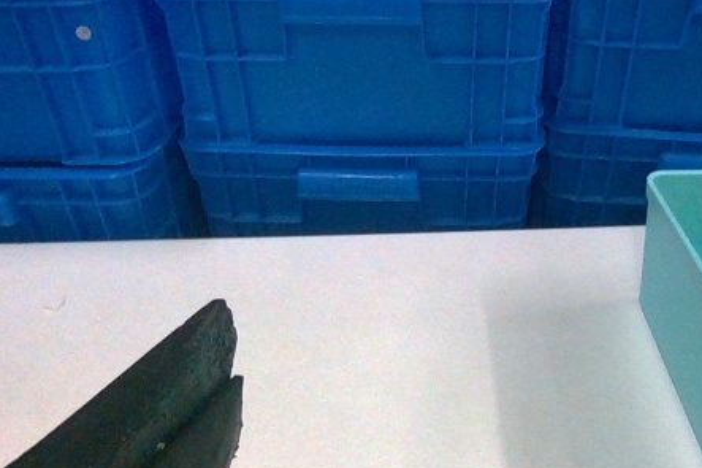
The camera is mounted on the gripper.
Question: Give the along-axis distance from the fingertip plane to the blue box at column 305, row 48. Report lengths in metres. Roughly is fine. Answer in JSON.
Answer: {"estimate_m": 0.40}

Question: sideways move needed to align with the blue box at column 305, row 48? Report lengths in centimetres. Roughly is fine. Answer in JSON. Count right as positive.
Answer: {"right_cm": -11}

